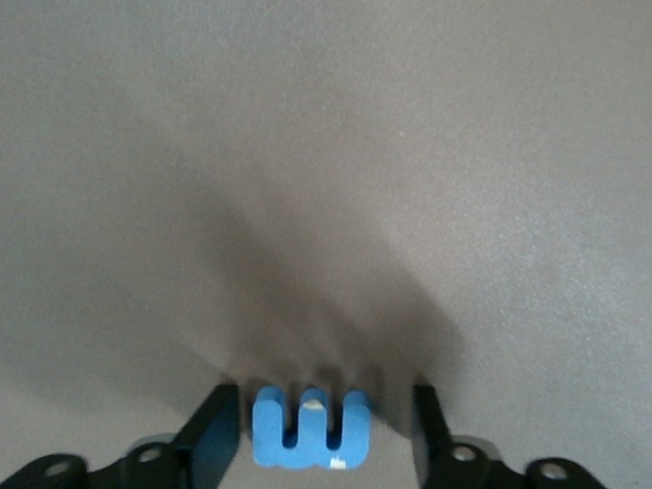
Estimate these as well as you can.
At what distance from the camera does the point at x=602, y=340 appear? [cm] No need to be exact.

Looks like 14 centimeters.

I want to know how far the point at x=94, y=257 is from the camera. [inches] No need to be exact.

Looks like 6 inches.

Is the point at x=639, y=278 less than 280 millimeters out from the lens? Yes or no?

yes

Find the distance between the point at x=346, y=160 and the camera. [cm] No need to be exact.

Somewhere near 13 centimeters.

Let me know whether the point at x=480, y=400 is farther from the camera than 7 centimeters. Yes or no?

yes

